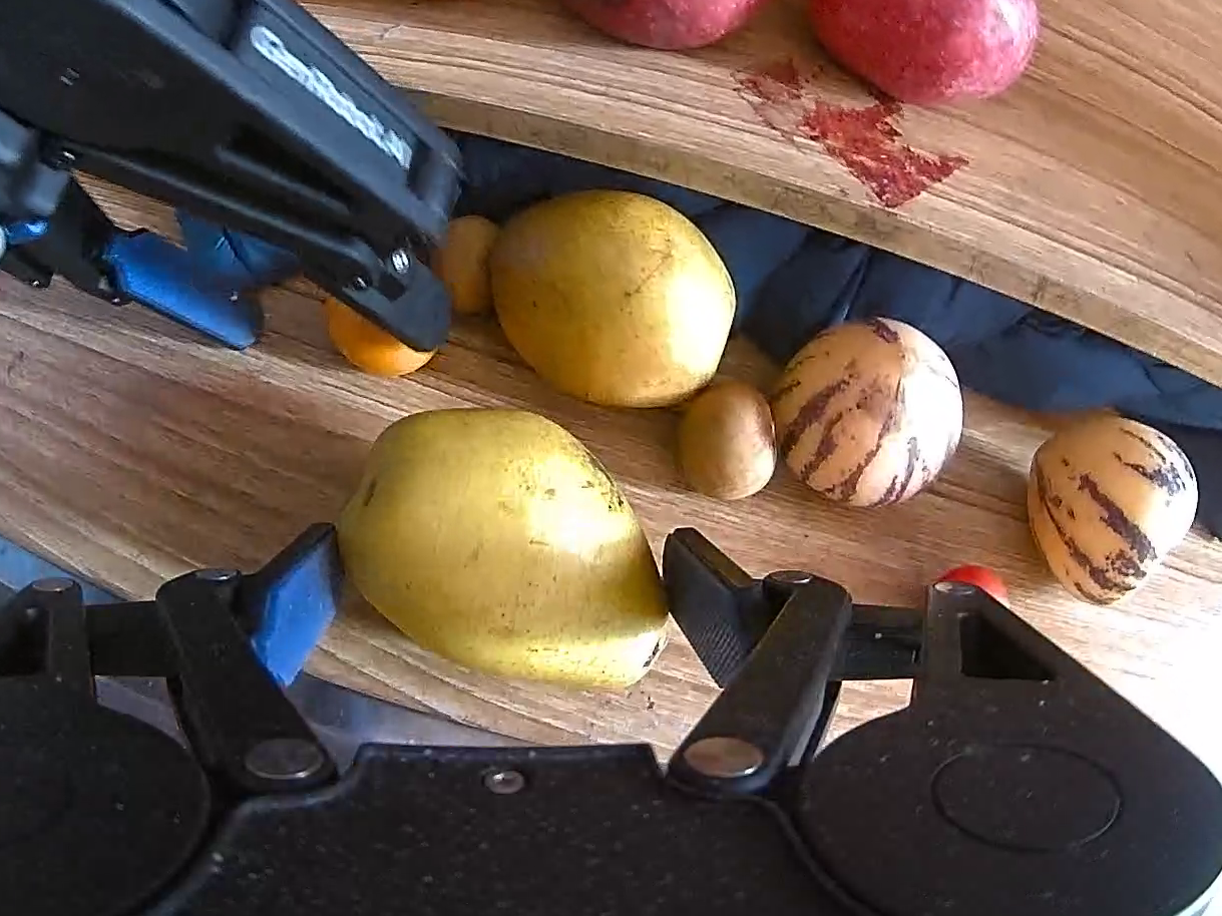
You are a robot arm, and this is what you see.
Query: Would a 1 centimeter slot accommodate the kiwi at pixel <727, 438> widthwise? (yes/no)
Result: No
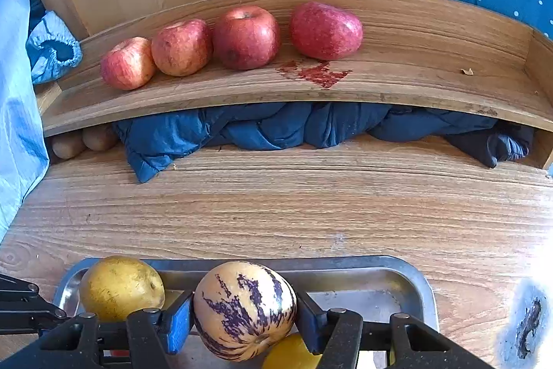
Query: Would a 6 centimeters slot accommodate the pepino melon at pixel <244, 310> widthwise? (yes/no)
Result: Yes
